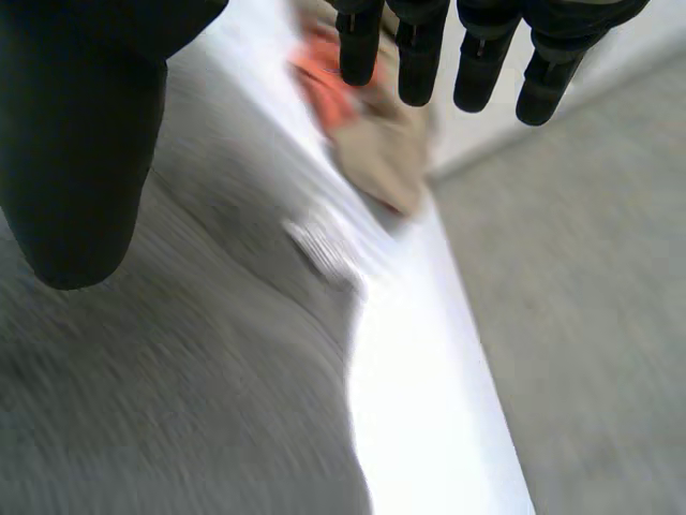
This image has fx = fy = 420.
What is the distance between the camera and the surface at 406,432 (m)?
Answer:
It's about 0.343m away.
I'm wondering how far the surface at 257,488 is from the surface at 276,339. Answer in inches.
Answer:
Estimated: 3.3in.
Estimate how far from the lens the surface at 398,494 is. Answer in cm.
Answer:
That's 29.3cm.
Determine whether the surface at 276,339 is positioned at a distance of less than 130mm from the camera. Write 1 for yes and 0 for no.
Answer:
0
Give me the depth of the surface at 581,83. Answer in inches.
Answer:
Depth: 31.1in.
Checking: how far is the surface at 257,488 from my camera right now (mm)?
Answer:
It's about 197mm away.
